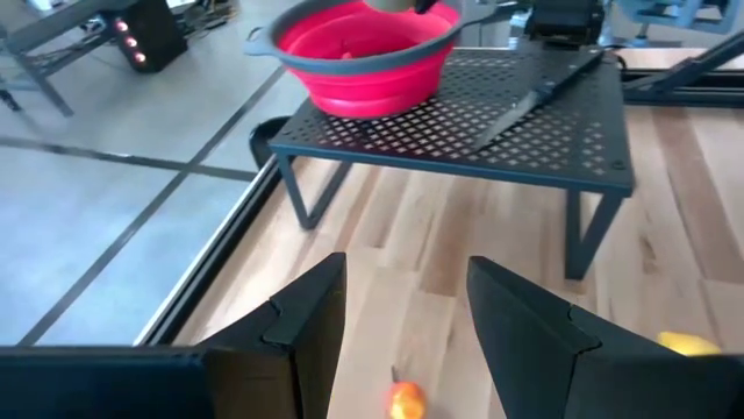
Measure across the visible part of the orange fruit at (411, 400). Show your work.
Physical size ~ 3.1 cm
Edge pixels: (388, 400), (426, 400)
Size in pixels = 426 - 388 = 38 px
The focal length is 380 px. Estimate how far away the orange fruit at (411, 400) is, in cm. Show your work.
Depth = focal length * physical size / size in pixels = 380 * 3.1 / 38 = 31.0 cm
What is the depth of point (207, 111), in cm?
250.6
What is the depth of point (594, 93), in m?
0.36
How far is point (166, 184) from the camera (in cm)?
201.3
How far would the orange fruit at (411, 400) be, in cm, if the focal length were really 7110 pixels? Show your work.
Depth = focal length * physical size / size in pixels = 7110 * 3.1 / 38 = 580.0 cm
